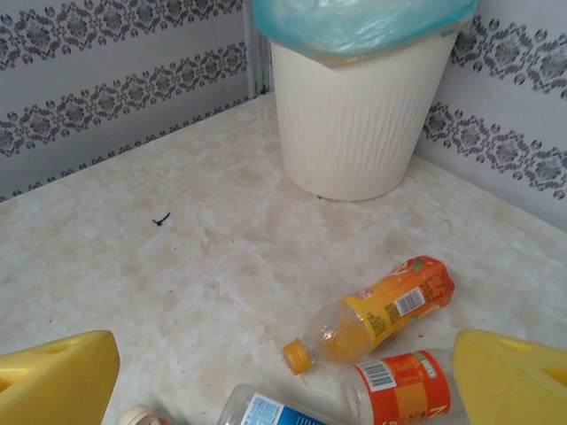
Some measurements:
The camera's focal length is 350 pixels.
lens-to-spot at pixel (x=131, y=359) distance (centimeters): 38.1
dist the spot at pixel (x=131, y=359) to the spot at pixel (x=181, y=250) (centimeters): 15.7
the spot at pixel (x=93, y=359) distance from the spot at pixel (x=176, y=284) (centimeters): 38.2
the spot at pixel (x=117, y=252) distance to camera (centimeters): 48.9
